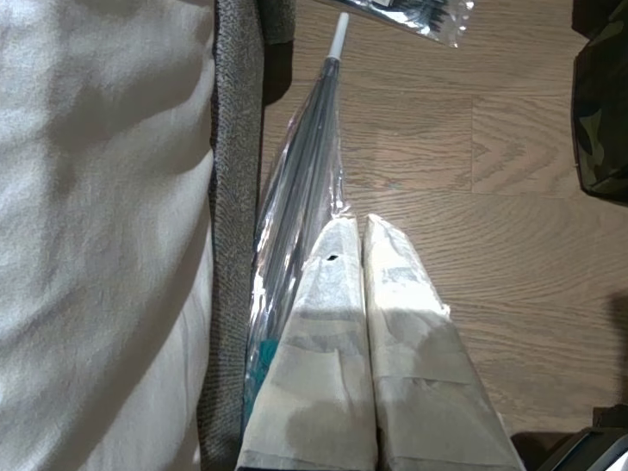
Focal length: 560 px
### Distance of the surface at (488, 16) from camera < 110 cm?
yes

### Distance of the surface at (110, 99) from camera < 12 cm?
no

### Distance of the surface at (379, 66) from camera < 47 cm?
no

### Distance of the surface at (219, 398) from camera < 16 cm?
no

